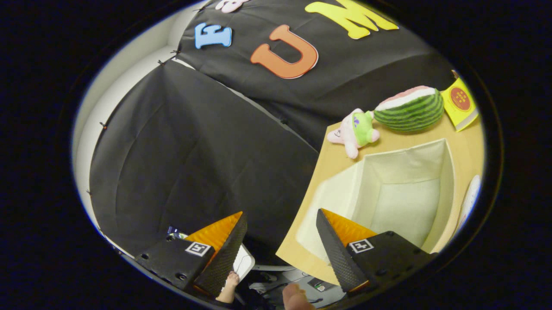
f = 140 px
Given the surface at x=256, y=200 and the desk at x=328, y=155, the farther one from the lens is the surface at x=256, y=200.
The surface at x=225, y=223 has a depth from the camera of 10.7 cm.
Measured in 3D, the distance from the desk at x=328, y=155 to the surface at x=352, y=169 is 18.8 cm.
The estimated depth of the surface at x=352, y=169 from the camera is 46.8 cm.
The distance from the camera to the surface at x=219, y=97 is 75.3 cm.
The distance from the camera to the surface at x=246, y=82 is 70.3 cm.
